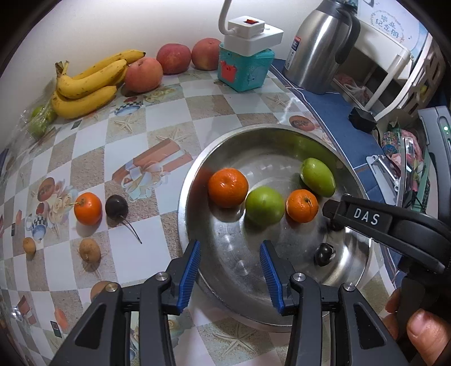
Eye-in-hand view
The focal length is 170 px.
Input: Should a gripper that must stay clear of the brown fruit at pixel <90, 250> avoid moving left from the tangerine at pixel <227, 186>, as seen by the camera?
Output: Yes.
Input: Sliding the brown fruit at pixel <90, 250> straight sideways in the image until it meets the green fruit at pixel <317, 176>, which direction would it travel: left or right?
Output: Right.
Input: Would a robot that believes the green fruit at pixel <317, 176> is further right than the tangerine at pixel <227, 186> in this view be mistaken?
Output: No.
